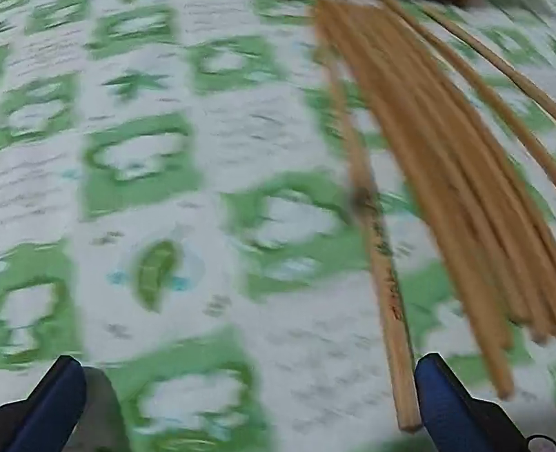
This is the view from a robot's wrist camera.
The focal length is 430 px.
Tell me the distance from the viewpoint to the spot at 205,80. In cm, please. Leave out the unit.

17.9

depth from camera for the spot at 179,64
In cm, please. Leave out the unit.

18.5

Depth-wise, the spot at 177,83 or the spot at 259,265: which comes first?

spot at 259,265

